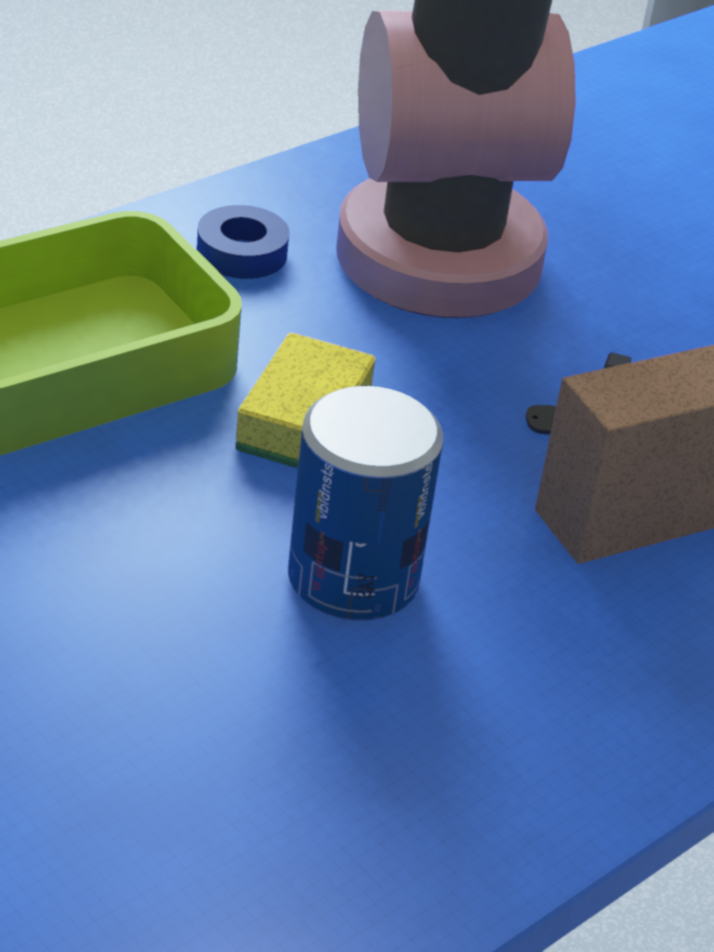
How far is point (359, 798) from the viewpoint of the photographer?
94.9cm

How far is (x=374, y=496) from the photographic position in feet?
3.228

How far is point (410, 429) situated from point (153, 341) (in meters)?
0.211

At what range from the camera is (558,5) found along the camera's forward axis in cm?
346.4

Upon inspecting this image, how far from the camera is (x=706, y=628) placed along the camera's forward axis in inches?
42.07

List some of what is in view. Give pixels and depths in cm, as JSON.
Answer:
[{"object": "sponge", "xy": [294, 392], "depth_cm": 114.5}]

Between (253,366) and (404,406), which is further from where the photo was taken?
(253,366)

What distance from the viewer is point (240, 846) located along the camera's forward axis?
0.919m

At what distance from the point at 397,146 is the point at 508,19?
105mm

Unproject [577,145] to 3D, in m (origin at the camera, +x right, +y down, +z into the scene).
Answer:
(0.169, -0.253, 1.472)

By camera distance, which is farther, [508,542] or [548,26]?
[548,26]

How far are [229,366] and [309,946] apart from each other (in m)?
0.424

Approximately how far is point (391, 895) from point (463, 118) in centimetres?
51.4

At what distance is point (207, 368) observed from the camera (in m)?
1.177

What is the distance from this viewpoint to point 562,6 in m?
3.463

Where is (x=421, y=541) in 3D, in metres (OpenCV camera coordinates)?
(0.035, 0.035, 1.028)

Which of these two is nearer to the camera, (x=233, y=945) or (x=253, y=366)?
(x=233, y=945)

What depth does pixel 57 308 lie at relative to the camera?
1.236 metres
